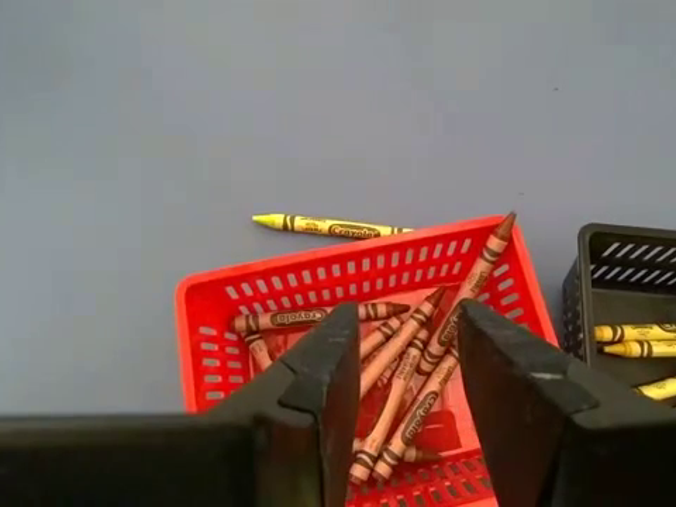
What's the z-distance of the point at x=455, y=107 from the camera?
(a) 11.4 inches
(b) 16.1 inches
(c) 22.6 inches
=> a
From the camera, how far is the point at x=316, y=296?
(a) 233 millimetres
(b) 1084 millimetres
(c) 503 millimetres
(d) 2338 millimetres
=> a
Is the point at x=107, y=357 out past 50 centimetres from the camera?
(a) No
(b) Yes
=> a
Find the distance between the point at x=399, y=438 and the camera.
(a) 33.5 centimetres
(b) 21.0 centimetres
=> b
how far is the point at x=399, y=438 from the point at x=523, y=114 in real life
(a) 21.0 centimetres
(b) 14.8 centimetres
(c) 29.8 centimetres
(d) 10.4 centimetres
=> a
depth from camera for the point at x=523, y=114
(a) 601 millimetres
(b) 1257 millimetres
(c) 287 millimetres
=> c
